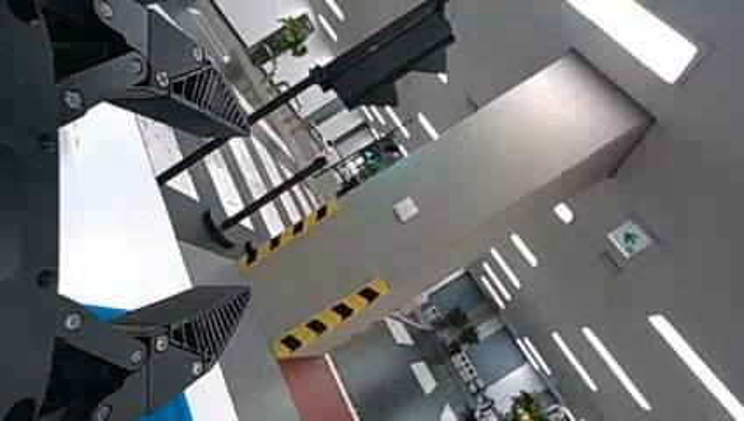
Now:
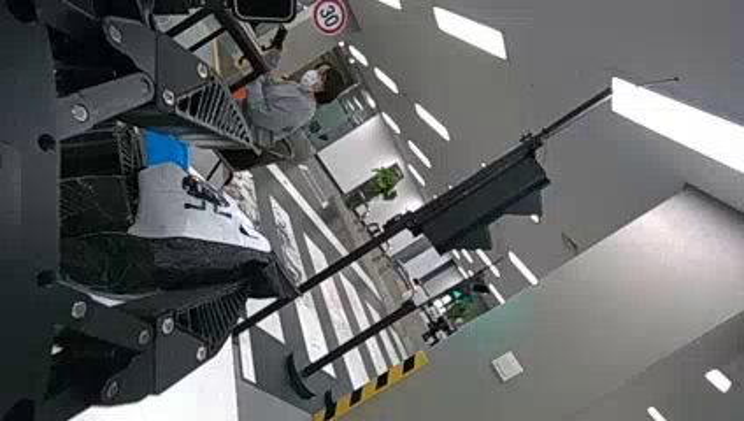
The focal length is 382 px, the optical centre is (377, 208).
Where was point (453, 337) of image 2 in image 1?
[360, 188]
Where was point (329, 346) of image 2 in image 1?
[244, 203]
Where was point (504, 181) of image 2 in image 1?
[412, 36]
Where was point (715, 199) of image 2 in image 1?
[589, 62]
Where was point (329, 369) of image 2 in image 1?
[246, 223]
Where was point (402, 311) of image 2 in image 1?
[314, 166]
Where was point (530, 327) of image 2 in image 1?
[428, 176]
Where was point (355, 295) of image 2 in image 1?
[267, 156]
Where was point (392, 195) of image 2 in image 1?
[302, 51]
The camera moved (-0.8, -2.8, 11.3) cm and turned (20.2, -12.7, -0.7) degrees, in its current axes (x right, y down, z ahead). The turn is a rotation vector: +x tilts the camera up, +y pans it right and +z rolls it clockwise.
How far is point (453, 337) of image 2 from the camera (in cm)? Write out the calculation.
In image 1: (360, 188)
Lens distortion: small
With the camera's turn undone = (360, 188) rotated by (-20.2, 12.7, 0.7) degrees = (447, 328)
Parallax in y = 328 - 337 = -9 px, too small to triangulate
Depth: about 230.5 cm
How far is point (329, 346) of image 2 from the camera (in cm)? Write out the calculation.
In image 1: (244, 203)
Lens distortion: small
With the camera's turn undone = (244, 203) rotated by (-20.2, 12.7, 0.7) degrees = (329, 339)
Parallax in y = 339 - 346 = -7 px, too small to triangulate
Depth: about 335.0 cm
